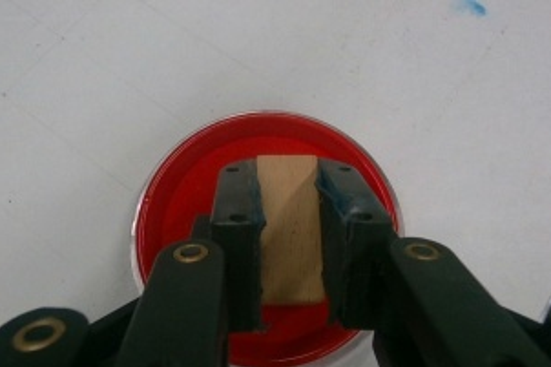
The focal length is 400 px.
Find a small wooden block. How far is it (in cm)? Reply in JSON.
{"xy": [291, 227], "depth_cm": 9.9}
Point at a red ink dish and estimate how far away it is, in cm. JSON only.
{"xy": [179, 220], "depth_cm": 11.7}
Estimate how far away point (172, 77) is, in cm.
14.4
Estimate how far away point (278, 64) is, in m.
0.145
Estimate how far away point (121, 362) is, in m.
0.052
